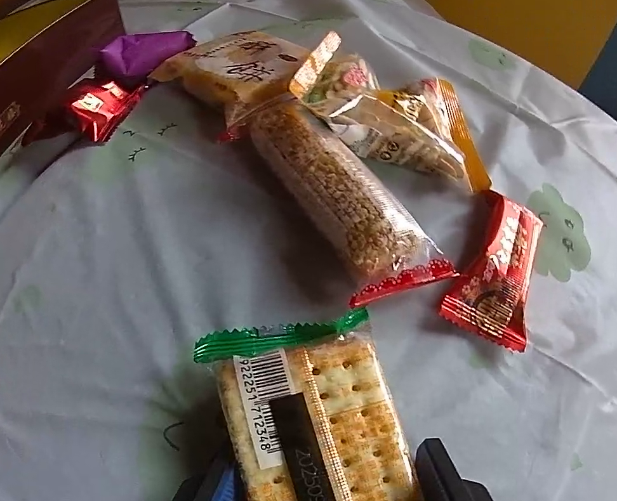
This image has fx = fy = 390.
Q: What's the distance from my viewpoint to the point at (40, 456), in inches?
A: 3.8
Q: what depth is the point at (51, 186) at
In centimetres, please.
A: 16.4
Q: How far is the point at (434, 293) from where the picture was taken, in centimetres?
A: 14.3
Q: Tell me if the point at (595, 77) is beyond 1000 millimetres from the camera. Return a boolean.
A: false
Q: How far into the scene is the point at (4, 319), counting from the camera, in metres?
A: 0.124
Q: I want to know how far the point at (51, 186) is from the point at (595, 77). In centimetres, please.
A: 87.5
